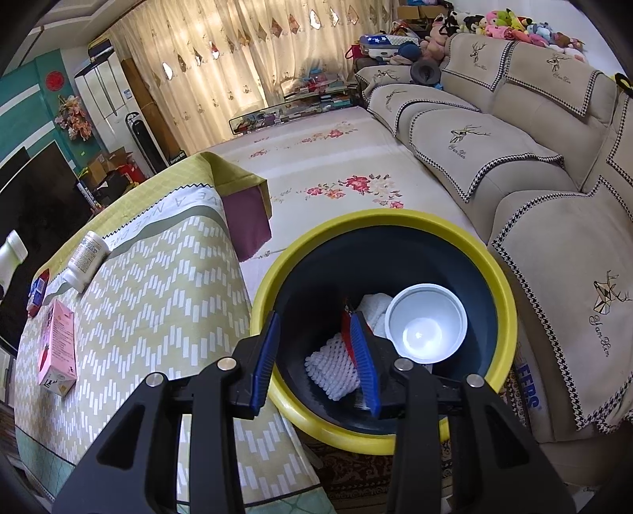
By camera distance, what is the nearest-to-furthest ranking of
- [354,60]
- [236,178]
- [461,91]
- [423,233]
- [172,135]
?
[423,233], [236,178], [461,91], [354,60], [172,135]

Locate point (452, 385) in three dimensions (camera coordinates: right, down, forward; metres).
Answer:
(0.048, 0.045, 0.067)

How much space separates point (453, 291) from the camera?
0.24 m

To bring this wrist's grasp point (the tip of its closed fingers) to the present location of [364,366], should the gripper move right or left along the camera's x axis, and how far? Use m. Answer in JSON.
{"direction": "right", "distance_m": 0.018}

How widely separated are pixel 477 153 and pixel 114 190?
2497 millimetres

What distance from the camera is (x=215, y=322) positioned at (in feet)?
0.58

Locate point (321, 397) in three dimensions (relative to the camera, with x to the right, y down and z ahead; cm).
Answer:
(0.8, 15.5, 24.0)

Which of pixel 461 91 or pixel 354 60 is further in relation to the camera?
pixel 354 60

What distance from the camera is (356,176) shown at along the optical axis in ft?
3.83

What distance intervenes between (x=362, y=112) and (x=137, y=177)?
7.370 ft

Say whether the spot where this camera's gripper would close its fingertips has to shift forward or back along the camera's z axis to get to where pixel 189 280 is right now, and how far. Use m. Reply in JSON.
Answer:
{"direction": "forward", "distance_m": 0.062}

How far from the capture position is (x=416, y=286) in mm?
264

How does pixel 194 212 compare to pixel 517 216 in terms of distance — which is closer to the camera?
pixel 194 212

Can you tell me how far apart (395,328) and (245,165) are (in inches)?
63.98

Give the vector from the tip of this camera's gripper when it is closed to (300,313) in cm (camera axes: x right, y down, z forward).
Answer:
(-1.6, 2.4, 13.6)

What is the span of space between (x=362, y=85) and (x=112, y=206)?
6.944ft

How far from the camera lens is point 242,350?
0.09m

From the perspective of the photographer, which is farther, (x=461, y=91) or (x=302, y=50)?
(x=302, y=50)

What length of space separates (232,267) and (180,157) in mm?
2777

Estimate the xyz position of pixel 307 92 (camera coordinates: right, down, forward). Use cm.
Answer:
(-6.7, -167.8, 204.2)

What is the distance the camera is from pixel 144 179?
6.446 feet

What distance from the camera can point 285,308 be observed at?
24.1 cm

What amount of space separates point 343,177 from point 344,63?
1.85m

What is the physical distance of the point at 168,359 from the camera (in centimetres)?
14.5

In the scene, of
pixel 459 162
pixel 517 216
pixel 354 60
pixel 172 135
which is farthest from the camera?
pixel 172 135

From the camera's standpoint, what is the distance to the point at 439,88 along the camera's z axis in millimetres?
1317

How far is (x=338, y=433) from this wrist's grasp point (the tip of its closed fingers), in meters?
0.08
